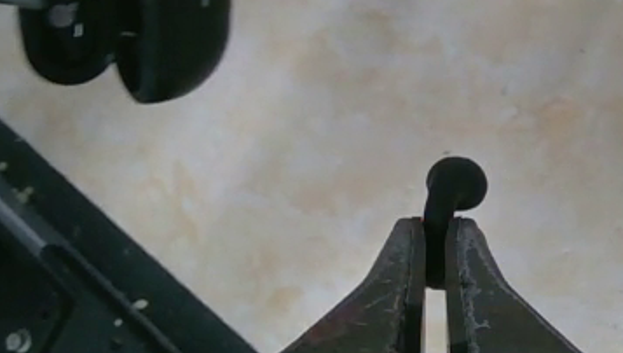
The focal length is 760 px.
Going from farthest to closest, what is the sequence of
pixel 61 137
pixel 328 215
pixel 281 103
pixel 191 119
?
pixel 61 137
pixel 191 119
pixel 281 103
pixel 328 215

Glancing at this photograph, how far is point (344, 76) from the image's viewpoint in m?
0.402

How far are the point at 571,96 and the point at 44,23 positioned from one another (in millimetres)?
224

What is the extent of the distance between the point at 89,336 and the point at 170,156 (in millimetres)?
113

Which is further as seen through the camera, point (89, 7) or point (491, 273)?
point (89, 7)

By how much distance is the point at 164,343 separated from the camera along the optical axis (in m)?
0.446

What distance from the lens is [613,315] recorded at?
304 mm

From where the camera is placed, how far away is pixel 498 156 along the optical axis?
1.131ft

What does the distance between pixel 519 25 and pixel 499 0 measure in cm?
1.7

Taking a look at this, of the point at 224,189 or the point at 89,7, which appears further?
the point at 224,189

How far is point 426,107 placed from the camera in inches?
14.59

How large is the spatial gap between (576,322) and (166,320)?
235 millimetres

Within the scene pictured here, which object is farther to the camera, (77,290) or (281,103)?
(77,290)

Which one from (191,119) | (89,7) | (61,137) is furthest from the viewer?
(61,137)

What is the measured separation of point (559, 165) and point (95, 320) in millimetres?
288

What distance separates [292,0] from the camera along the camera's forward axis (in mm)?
431

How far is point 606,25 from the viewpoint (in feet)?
1.060

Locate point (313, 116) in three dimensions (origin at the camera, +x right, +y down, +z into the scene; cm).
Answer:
(0.2, -3.2, 41.0)

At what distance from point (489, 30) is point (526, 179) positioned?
77mm

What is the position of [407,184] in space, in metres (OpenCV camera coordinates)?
(0.048, 0.004, 0.371)

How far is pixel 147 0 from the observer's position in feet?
0.606

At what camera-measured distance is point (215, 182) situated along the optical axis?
44.2 cm

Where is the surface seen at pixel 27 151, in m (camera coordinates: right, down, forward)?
(-0.182, -0.018, 0.541)
